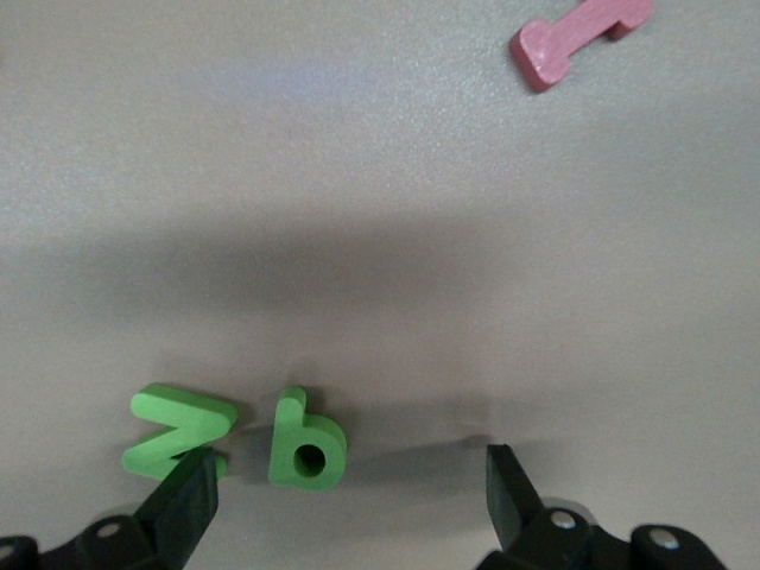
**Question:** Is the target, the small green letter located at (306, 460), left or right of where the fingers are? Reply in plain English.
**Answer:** Relative to the end effector, the small green letter located at (306, 460) falls on the left.

